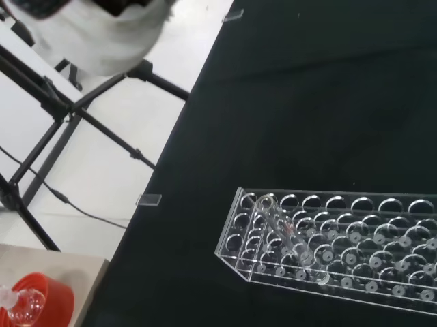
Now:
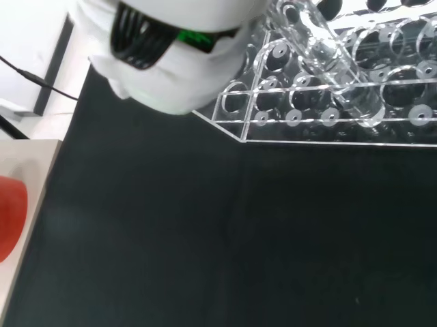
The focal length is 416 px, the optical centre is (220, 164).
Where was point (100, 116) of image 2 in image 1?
[143, 247]
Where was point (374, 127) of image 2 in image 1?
[323, 285]
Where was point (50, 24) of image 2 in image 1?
hidden
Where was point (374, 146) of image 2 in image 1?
[323, 295]
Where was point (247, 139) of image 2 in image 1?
[251, 280]
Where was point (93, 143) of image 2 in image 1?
[137, 266]
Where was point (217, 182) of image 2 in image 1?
[230, 305]
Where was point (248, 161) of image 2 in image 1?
[251, 294]
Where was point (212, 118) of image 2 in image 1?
[235, 267]
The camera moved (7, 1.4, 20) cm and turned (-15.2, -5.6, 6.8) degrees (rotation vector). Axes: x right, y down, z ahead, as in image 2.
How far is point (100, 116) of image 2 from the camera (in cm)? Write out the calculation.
Same point in image 1: (143, 247)
Lens distortion: small
Corrected for the turn = (143, 247) rotated by (15.2, 5.6, -6.8) degrees = (189, 141)
Shift in x = 189 − 100 = 89 px
Pixels from centre = 189 − 220 = -31 px
Depth = (focal length × move right − pixels from centre × move ahead) ÷ shift = (416 × 7 − (-31) × 20) ÷ 89 = (2912 − (-620)) ÷ 89 = 3532 ÷ 89 = 39.7 cm
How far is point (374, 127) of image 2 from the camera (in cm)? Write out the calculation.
Same point in image 1: (323, 285)
Lens distortion: small
Corrected for the turn = (323, 285) rotated by (15.2, 5.6, -6.8) degrees = (370, 158)
Shift in y = 158 − 127 = 31 px
Pixels from centre = 158 − 164 = -6 px
Depth = (focal length × move down − pixels from centre × move ahead) ÷ shift = (416 × 1.4 − (-6) × 20) ÷ 31 = (582.4 − (-120)) ÷ 31 = 702.4 ÷ 31 = 22.7 cm
